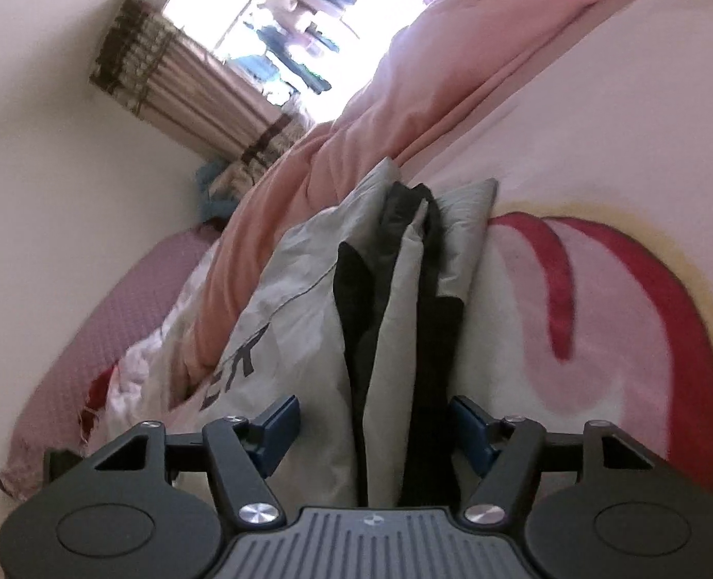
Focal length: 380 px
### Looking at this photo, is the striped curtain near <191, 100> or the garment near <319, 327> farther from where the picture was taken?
the striped curtain

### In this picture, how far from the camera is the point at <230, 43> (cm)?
256.7 centimetres

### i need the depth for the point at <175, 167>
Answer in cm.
260.5 centimetres

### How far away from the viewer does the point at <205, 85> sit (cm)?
213.8 centimetres

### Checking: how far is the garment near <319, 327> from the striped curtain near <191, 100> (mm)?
2680 millimetres

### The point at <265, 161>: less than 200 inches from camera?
yep

